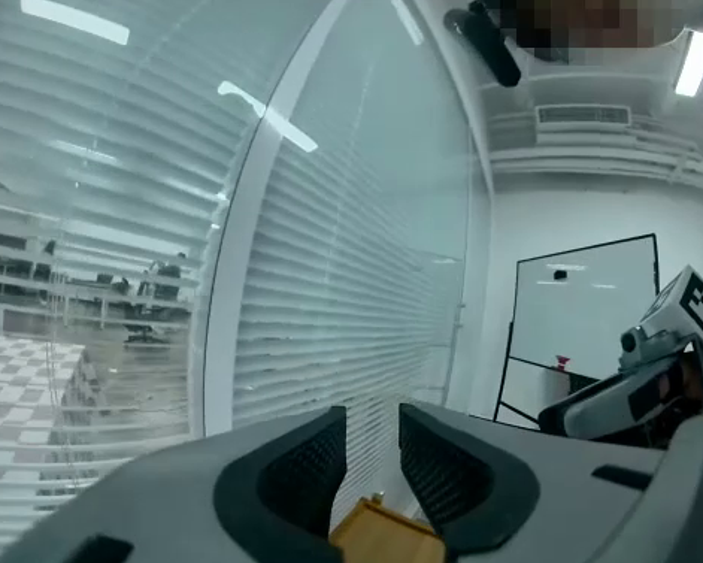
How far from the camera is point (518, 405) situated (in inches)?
71.26

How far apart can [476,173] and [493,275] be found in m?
1.204

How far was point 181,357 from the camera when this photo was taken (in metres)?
0.226

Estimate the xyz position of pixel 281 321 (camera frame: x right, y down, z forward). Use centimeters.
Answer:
(-10.8, 6.1, 33.8)

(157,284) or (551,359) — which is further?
(551,359)

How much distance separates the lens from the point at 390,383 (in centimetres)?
61.7

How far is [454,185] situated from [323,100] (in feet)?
2.760

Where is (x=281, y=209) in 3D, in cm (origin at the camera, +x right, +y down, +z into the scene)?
(-10.5, -10.8, 32.9)

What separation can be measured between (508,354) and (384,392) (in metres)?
1.874

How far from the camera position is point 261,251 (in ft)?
1.016

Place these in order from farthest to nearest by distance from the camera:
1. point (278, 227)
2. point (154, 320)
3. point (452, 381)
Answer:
point (452, 381) > point (278, 227) > point (154, 320)

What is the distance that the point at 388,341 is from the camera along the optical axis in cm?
59.3

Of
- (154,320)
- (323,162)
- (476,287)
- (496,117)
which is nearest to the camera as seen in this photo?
(154,320)

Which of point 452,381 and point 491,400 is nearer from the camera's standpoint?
point 452,381

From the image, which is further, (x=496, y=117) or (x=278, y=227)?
(x=496, y=117)

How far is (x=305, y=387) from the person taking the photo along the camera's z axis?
0.374m

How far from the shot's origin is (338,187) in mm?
417

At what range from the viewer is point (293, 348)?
356 mm

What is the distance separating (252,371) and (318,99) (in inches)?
18.59

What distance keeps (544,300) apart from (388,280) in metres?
1.774

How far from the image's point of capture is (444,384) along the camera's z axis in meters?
1.062

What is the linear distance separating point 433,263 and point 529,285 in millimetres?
1570

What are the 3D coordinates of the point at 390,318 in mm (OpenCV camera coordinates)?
(103, 99, 589)
